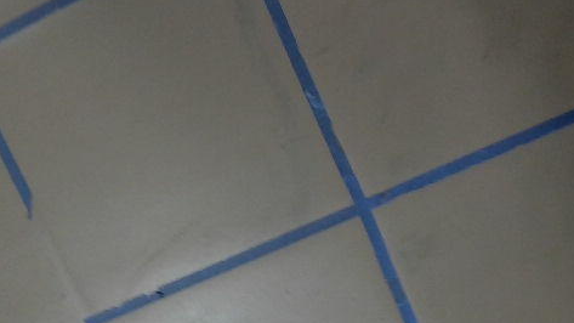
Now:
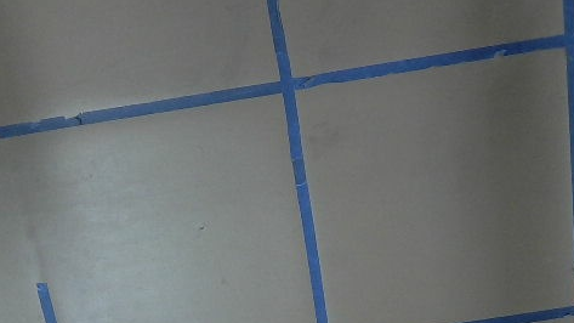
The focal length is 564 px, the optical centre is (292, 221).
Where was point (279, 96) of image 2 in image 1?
[357, 219]
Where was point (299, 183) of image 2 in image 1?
[400, 303]
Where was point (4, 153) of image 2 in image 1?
out of view
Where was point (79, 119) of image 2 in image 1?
[160, 292]
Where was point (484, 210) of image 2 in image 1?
out of view
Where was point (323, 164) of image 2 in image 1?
[421, 277]
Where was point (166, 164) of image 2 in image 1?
[257, 316]
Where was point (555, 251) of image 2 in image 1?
out of view
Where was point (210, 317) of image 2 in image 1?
out of view
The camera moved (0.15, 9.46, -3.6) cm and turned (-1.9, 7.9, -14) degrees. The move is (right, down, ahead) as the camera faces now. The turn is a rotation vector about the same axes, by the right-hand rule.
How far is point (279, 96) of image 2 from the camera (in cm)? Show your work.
Match in image 1: (357, 219)
Lens distortion: small
Without the rotation = (357, 219) rotated by (1.9, -7.9, 14) degrees = (281, 207)
Shift in y = 207 − 96 = 111 px
Pixels from centre = 207 − 221 = -14 px
Depth = (focal length × move down − pixels from centre × move ahead) ÷ shift = (564 × 9.46 − (-14) × (-3.6)) ÷ 111 = (5335.44 − 50.4) ÷ 111 = 5285.04 ÷ 111 = 47.6 cm
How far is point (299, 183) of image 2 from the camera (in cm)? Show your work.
Match in image 1: (400, 303)
Lens distortion: small
Without the rotation = (400, 303) rotated by (1.9, -7.9, 14) degrees = (301, 297)
Shift in y = 297 − 183 = 114 px
Pixels from centre = 297 − 221 = 76 px
Depth = (focal length × move down − pixels from centre × move ahead) ÷ shift = (564 × 9.46 − 76 × (-3.6)) ÷ 114 = (5335.44 − (-273.6)) ÷ 114 = 5609.04 ÷ 114 = 49.2 cm
